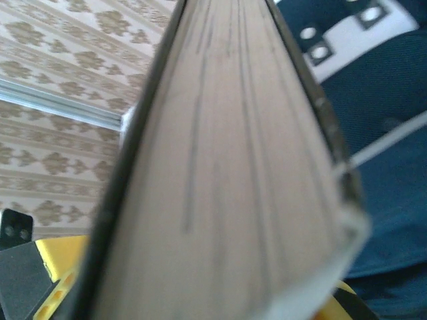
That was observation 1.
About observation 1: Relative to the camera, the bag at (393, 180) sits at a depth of 212 millimetres.
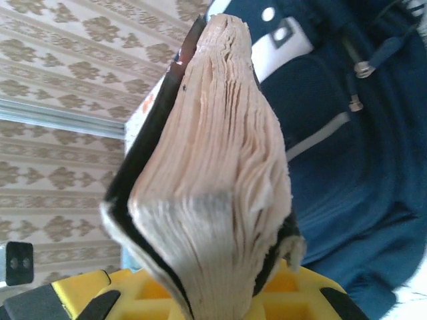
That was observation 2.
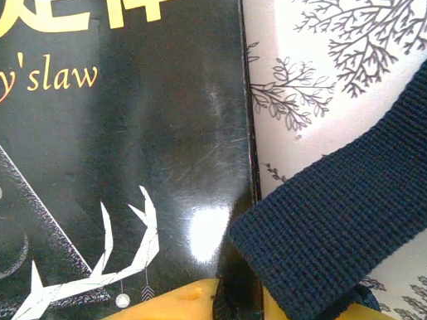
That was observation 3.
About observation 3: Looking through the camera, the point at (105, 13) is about 101 millimetres away.
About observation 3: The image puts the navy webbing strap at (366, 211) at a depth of 61 millimetres.
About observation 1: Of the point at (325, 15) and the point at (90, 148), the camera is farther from the point at (90, 148).
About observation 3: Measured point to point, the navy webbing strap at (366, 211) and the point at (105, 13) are 92 millimetres apart.
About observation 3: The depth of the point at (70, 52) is 110 millimetres.
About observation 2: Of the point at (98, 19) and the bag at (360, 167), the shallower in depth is the bag at (360, 167).
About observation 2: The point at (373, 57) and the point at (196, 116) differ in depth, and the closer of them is the point at (196, 116).
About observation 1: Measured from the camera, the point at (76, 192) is 752 millimetres away.
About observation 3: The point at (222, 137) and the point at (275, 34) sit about 31 millimetres from each other.
